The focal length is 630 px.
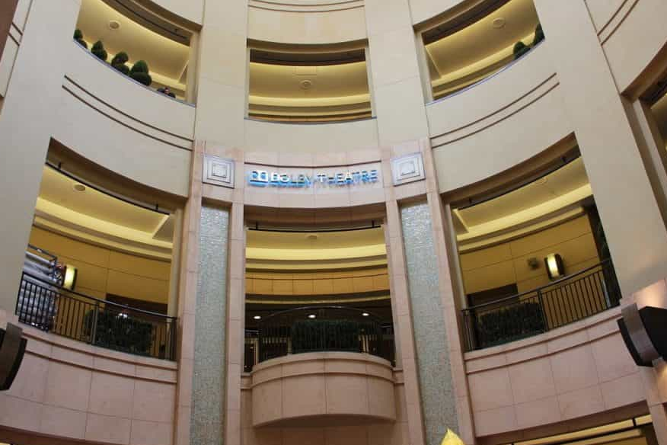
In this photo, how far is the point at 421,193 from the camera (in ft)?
40.5

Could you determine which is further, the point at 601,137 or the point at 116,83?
the point at 116,83

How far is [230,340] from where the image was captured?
11.0 meters

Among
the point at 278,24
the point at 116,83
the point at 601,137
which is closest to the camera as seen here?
the point at 601,137

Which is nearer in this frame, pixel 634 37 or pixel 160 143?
pixel 634 37

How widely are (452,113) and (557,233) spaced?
4.68 meters

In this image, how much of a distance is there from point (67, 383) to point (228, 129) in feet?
19.8

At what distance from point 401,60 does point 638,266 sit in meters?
7.04

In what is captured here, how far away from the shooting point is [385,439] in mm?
10663

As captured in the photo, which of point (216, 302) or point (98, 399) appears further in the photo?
point (216, 302)

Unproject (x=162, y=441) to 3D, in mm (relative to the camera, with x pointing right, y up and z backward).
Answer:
(-2669, -3418, -9762)

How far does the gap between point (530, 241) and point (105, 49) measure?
11.3 metres

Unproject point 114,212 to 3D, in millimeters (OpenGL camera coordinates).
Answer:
(-5062, 220, -14448)

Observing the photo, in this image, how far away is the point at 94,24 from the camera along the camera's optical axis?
1392cm

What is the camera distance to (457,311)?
36.7 ft

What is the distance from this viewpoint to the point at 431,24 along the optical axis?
1407cm

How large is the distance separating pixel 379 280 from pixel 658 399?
8937 mm

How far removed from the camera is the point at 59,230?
14368 mm

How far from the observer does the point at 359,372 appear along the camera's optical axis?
418 inches

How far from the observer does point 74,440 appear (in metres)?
8.96

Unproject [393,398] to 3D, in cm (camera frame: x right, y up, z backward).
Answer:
(103, -304, -1086)

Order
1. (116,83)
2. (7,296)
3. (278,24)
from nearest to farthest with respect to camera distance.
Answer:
(7,296), (116,83), (278,24)

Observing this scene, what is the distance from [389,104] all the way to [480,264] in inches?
207
